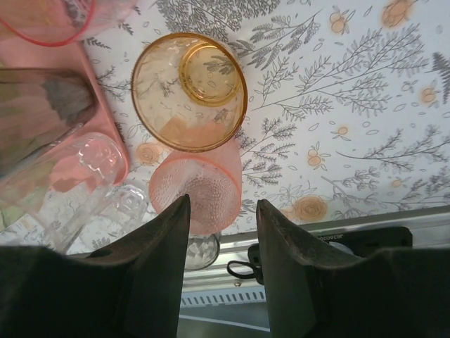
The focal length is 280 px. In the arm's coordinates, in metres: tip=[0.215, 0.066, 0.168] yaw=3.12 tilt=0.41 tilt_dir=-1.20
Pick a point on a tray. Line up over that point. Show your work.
Tray: at (17, 53)
Going straight down, the gripper lands at: (250, 115)
Gap right in the picture ~ -0.242 m
Gap up in the picture ~ 0.059 m
Picture right, in the arm's axes = (cos(yaw), sin(yaw)) = (cos(3.12), sin(3.12)) = (-1.000, 0.022)
Picture up, in the arm's axes = (-sin(yaw), cos(yaw)) = (-0.022, -1.000)
Move = gap right * picture right + gap up * picture up = -0.242 * (-1.000, 0.022) + 0.059 * (-0.022, -1.000) = (0.241, -0.064) m
New position = tip + move = (0.215, 0.066) + (0.241, -0.064) = (0.456, 0.002) m
Length of the move = sqrt(0.241**2 + (-0.064)**2) = 0.249 m
Already lined up (within 0.02 m)? 0.249 >= 0.02, so no
